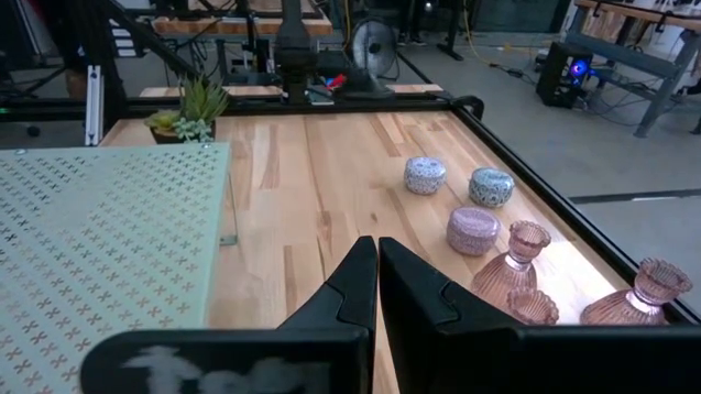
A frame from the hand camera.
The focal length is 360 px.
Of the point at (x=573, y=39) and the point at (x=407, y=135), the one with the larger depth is the point at (x=573, y=39).
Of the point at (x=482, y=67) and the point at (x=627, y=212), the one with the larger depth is the point at (x=482, y=67).
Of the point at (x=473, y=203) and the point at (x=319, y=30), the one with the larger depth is the point at (x=319, y=30).
